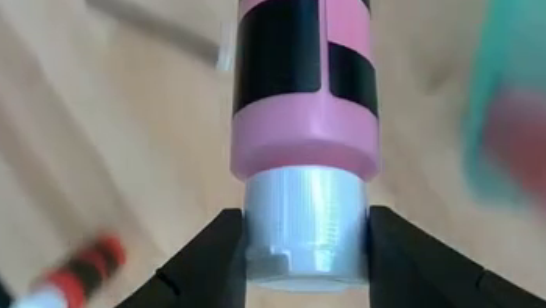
[request] Depth to point <465, 185>, please.
[reply] 33.5 cm.
[request] Depth to point <300, 146>, please.
[reply] 9.9 cm.
[request] Depth to point <421, 132>, please.
[reply] 33.2 cm.
[request] Depth to point <63, 16>, please.
[reply] 35.2 cm.
[request] Depth to point <295, 61>, please.
[reply] 10.5 cm.
[request] Depth to point <164, 211>, please.
[reply] 37.4 cm.
[request] Can you tell how far point <340, 2> is from the camera?
[reply] 11.4 cm.
[request] Determine the distance from point <421, 132> to point <300, 146>.
[reply] 25.0 cm.
